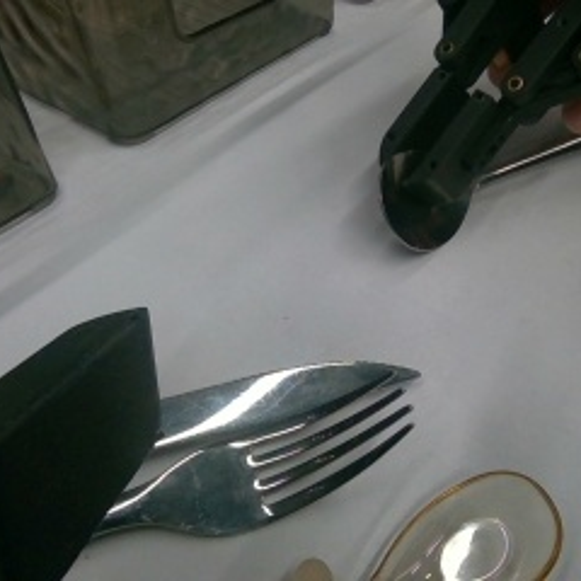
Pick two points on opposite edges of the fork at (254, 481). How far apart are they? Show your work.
True span ~ 2.0 cm
Endpoints: (242, 441), (266, 520)
Span in the image = sqrt((266 - 242)**2 + (520 - 441)**2) = 83 px
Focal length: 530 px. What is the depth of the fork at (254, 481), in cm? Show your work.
Distance from the camera = focal length * true span / span in the image = 530 * 2.0 / 83 = 12.8 cm
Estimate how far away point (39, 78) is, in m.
0.213
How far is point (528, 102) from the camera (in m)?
0.165
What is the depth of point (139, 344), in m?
0.080
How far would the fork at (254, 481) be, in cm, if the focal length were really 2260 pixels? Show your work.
Distance from the camera = focal length * true span / span in the image = 2260 * 2.0 / 83 = 54.5 cm
